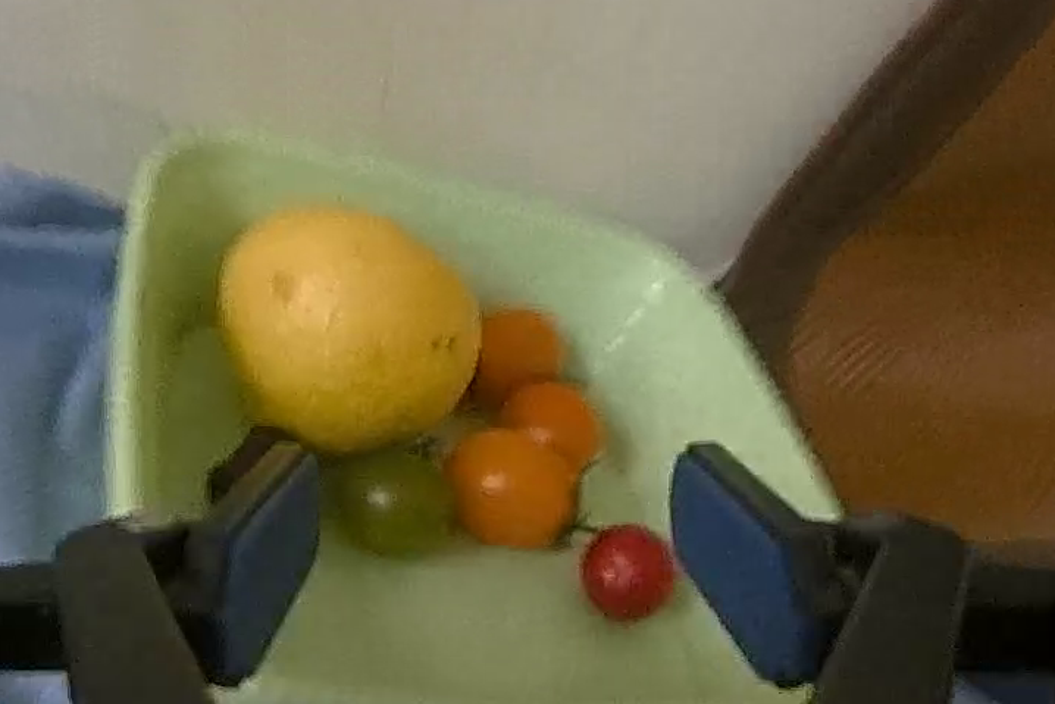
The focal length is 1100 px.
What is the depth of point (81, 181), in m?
0.282
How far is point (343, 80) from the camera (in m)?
0.286
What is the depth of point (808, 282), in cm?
36.5
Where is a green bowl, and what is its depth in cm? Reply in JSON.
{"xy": [472, 654], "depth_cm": 23.8}
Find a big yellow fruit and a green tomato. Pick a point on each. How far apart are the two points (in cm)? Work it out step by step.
Big yellow fruit: at (350, 335), depth ≈ 24.0 cm
Green tomato: at (391, 501), depth ≈ 25.0 cm
Offset across the image ≈ 4.1 cm
Depth offset = 25.0 − 24.0 = 1.0 cm
Distance = √(offset across the image² + depth offset²) = √(4.1² + 1.0²) = 4.2 cm
